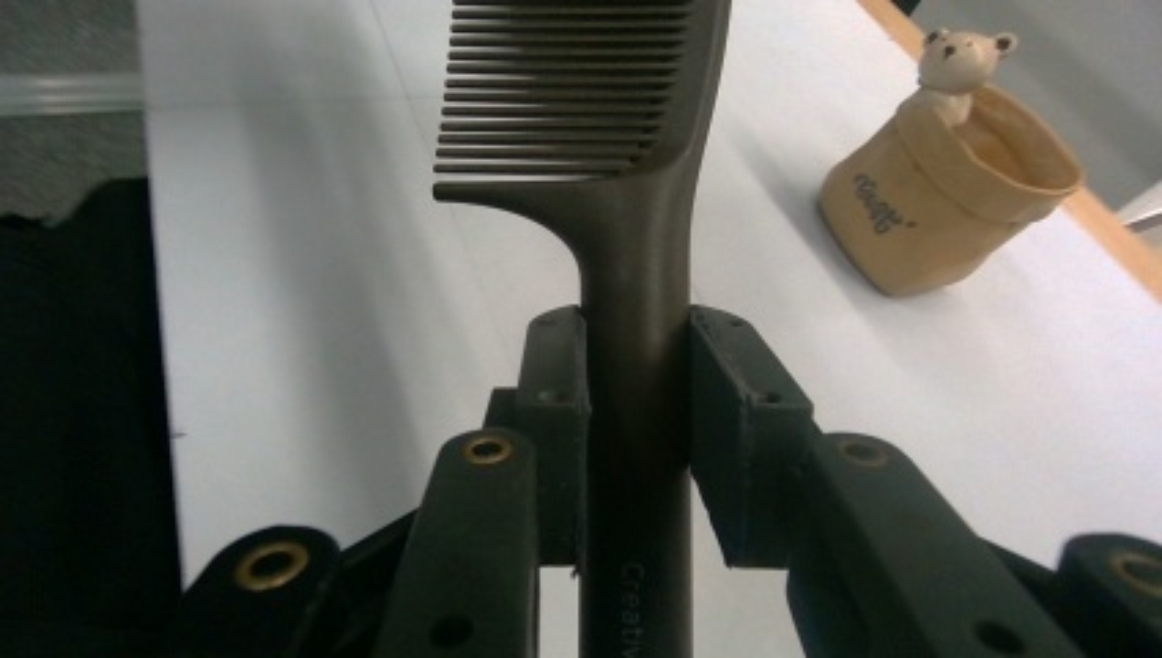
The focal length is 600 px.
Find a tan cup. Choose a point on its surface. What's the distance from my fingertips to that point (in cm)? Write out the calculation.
Where the fingertips would meet: pixel (627, 363), depth ~ 11.2 cm
Tan cup: pixel (946, 176), depth ~ 24.7 cm
Forward = object depth - fingertip depth = 24.7 - 11.2 = 13.5 cm
Right of the fingertips ~ 14.4 cm
Down from the fingertips ~ -7.0 cm
Distance = sqrt(forward**2 + right**2 + down**2) = sqrt(13.5**2 + 14.4**2 + (-7.0)**2) = 20.9 cm
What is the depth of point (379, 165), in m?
0.259
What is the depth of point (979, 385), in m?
0.279
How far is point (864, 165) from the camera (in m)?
0.284
